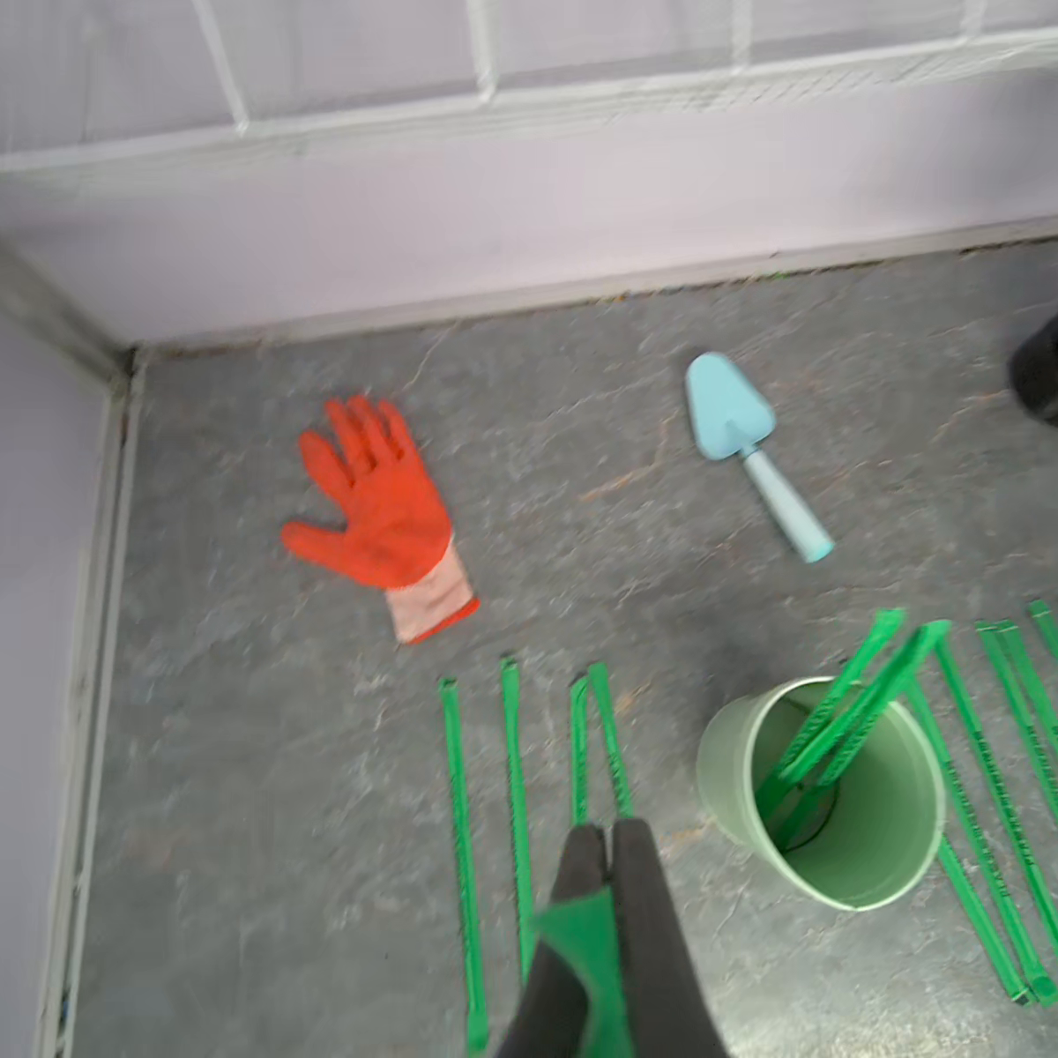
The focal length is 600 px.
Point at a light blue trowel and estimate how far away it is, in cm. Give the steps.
Location: (729, 409)
Edges: (687, 373), (829, 535)
Size in the image = sqrt((829 - 687)^2 + (535 - 373)^2) = 215 px
Real size ≈ 18.6 cm
Distance = focal length * real size / size in the image = 600 * 18.6 / 215 = 51.9 cm
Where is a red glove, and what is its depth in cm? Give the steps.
Location: (394, 548)
Edges: (322, 436), (418, 640)
Size in the image = sqrt((418 - 322)^2 + (640 - 436)^2) = 225 px
Real size ≈ 20.0 cm
Distance = focal length * real size / size in the image = 600 * 20.0 / 225 = 53.3 cm
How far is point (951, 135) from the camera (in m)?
0.521
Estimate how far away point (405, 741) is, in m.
0.470
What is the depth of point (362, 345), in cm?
58.6
